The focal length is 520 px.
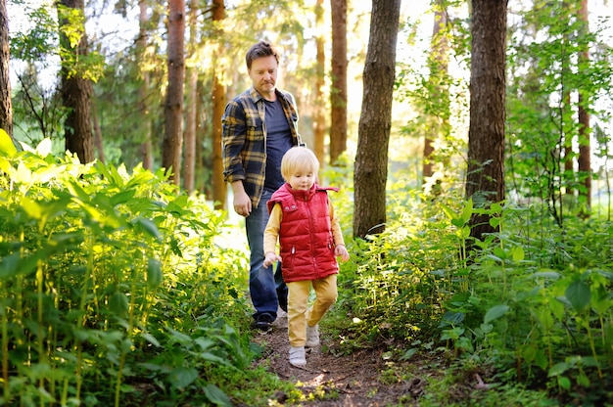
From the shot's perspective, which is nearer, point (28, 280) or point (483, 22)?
point (28, 280)

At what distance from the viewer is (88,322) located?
10.3 ft

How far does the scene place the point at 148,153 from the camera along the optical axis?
18.1 meters

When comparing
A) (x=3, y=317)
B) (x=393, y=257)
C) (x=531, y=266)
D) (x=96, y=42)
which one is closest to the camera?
(x=3, y=317)

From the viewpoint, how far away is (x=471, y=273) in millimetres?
3816

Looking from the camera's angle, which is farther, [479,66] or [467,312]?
[479,66]

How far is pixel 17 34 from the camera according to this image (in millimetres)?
7605

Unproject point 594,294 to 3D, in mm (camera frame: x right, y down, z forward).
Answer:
(1406, 446, 2520)

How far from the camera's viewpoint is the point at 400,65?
32.5 ft

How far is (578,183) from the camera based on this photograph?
9148 millimetres

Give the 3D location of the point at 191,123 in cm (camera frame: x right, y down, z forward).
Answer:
(-372, -258, 1670)

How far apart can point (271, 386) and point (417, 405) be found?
0.88m

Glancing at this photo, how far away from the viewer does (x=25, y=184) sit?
110 inches

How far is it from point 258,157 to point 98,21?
43.8ft

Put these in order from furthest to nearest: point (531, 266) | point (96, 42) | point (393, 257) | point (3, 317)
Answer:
point (96, 42), point (393, 257), point (531, 266), point (3, 317)

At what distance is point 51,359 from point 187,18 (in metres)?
11.8

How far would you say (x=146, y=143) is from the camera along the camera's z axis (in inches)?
704

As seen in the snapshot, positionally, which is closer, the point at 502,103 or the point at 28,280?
the point at 28,280

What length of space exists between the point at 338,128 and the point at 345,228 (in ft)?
17.5

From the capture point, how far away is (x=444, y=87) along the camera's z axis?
10008mm

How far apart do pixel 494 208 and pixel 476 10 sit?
7.51 ft

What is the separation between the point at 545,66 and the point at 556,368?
6.42 metres

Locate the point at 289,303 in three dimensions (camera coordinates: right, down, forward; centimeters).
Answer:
(-12, 73, 376)
